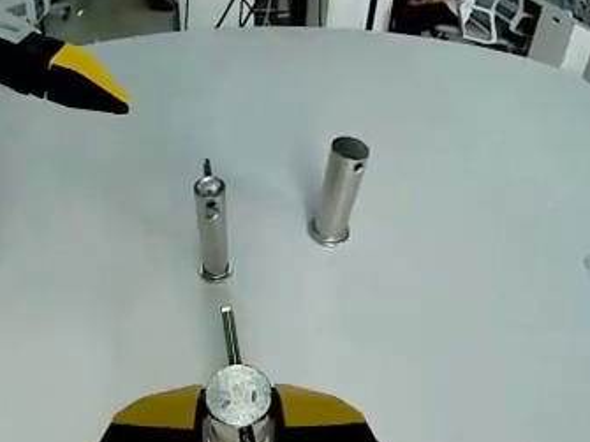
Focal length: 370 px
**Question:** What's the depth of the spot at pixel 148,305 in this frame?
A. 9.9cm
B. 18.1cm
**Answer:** B

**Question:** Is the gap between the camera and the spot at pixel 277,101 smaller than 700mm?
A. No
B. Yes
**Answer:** B

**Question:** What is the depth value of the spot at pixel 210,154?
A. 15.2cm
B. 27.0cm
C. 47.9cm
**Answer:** B

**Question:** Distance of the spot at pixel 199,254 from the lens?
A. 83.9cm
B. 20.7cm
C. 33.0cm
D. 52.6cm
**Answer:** B

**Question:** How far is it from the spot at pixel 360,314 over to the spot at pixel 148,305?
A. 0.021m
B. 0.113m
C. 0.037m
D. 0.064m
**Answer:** B

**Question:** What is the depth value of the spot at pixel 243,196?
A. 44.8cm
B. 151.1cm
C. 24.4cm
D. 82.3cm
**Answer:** C

